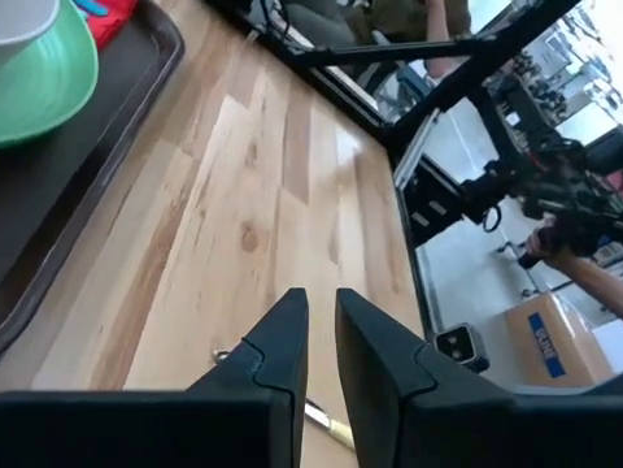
[request] Can you measure the spot at pixel (160, 237) to the spot at pixel (502, 268) (cm)? No need to be exact.
[reply] 399
[request] Could you tell me how far apart the spot at pixel (535, 338) and the spot at pixel (117, 345) really are (cm)? No need to be exact.
[reply] 327
[request] Estimate the real-world distance between the spot at pixel (151, 139) and the spot at pixel (162, 52). (Unit: cm) No need to be exact.
[reply] 14
[request] What depth does the camera see the spot at pixel (502, 268) at (cm)? No need to be exact.
[reply] 385
[request] the camera and the spot at pixel (160, 237) less than 20 centimetres apart? True or false?
[reply] false
[request] Of the spot at pixel (117, 345) and the spot at pixel (535, 338), which one is farther from the camera?
[reply] spot at pixel (535, 338)
[request] The spot at pixel (151, 139) closer than the spot at pixel (162, 52)? True or false?
[reply] true
